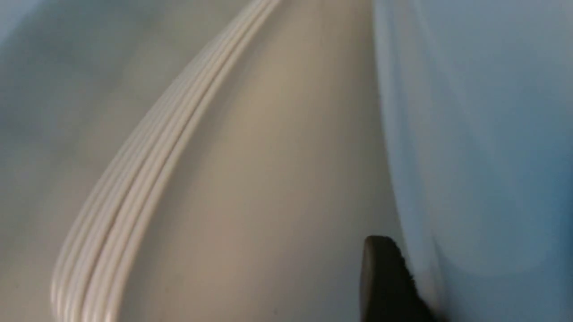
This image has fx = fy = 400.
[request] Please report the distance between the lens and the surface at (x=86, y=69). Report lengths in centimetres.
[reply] ~18.5 cm
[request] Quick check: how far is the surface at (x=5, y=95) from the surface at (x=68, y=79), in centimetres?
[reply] ~2.5 cm
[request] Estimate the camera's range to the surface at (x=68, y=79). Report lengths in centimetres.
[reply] ~18.0 cm
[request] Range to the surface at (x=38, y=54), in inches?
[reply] ~6.8 in
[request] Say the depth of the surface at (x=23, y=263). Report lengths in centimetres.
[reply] ~16.2 cm
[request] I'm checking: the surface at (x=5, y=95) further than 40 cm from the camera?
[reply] no
